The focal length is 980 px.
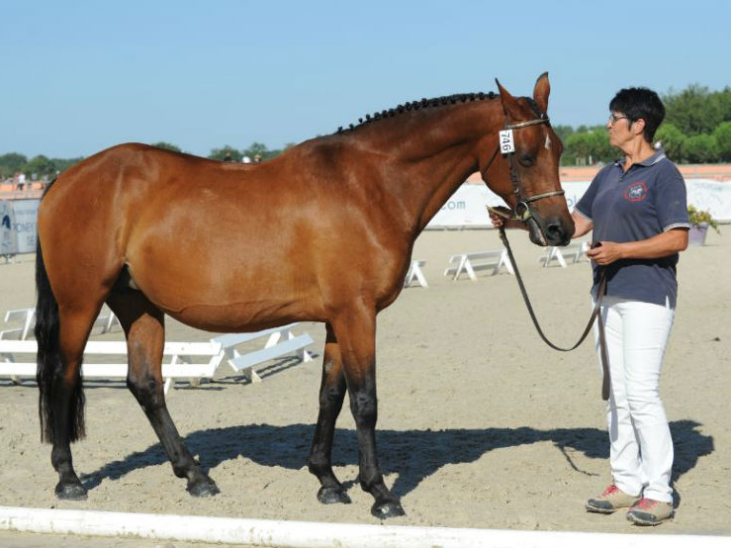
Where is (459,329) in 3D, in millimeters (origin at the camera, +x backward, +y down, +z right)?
(-12965, 743, 1250)

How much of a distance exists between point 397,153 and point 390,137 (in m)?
0.13

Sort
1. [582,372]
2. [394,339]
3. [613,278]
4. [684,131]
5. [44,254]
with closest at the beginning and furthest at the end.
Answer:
[613,278]
[44,254]
[582,372]
[394,339]
[684,131]

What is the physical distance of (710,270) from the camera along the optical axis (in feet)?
57.0

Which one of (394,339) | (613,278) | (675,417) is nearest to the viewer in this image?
(613,278)

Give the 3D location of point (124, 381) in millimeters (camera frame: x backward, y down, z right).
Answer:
(-10565, 1159, -2607)

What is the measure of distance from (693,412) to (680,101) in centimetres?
7626

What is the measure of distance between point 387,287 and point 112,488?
2.37 m

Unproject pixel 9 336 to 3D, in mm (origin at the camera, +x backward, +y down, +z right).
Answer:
(-12631, 810, -4593)

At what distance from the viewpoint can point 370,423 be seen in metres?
5.86

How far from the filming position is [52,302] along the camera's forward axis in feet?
22.0

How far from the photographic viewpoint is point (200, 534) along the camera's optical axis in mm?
4864

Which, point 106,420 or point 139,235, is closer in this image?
point 139,235

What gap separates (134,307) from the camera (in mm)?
6703

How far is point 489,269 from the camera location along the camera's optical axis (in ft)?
68.1

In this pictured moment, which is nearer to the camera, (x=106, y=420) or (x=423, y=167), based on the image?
(x=423, y=167)

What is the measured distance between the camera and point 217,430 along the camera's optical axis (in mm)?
8184

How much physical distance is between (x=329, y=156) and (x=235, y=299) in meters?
1.05

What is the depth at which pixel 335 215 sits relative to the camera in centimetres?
581

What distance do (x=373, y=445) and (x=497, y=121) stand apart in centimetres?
208

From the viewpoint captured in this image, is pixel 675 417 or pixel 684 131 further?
pixel 684 131

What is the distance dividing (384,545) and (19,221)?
2336 centimetres

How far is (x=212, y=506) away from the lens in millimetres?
6037
